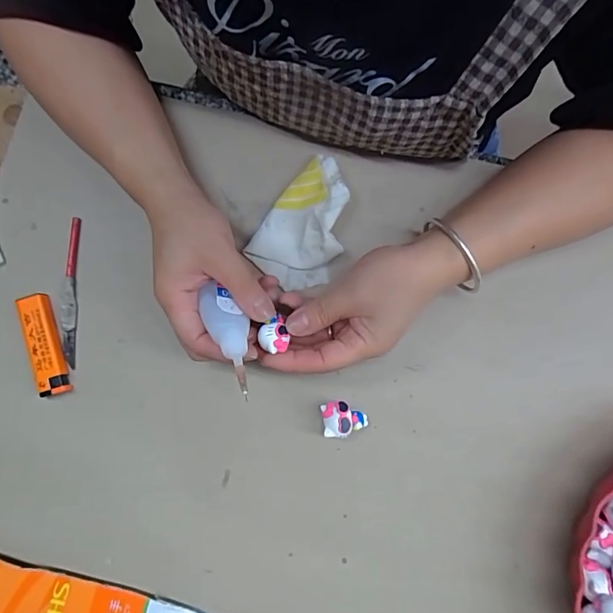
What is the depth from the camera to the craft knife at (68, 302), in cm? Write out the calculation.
Edges: (74, 216), (69, 367)
Physical size across the line of sight: about 12.1 cm
Size in pixels = sqrt((74 - 69)^2 + (367 - 216)^2) = 151 px
Focal length: about 440 px
Distance = focal length * physical size / size in pixels = 440 * 12.1 / 151 = 35.3 cm
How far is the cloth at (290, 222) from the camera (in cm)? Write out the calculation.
Edges: (334, 159), (261, 270)
Physical size across the line of sight: about 10.5 cm
Size in pixels = sqrt((334 - 261)^2 + (270 - 159)^2) = 133 px
Distance = focal length * physical size / size in pixels = 440 * 10.5 / 133 = 34.7 cm
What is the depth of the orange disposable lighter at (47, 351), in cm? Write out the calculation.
Edges: (31, 294), (57, 394)
Physical size across the line of sight: about 8.2 cm
Size in pixels = sqrt((57 - 31)^2 + (394 - 294)^2) = 103 px
Distance = focal length * physical size / size in pixels = 440 * 8.2 / 103 = 35.0 cm
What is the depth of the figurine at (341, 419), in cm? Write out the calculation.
Edges: (321, 419), (368, 419)
Physical size across the line of sight: about 3.5 cm
Size in pixels = 368 - 321 = 47 px
Distance = focal length * physical size / size in pixels = 440 * 3.5 / 47 = 32.8 cm
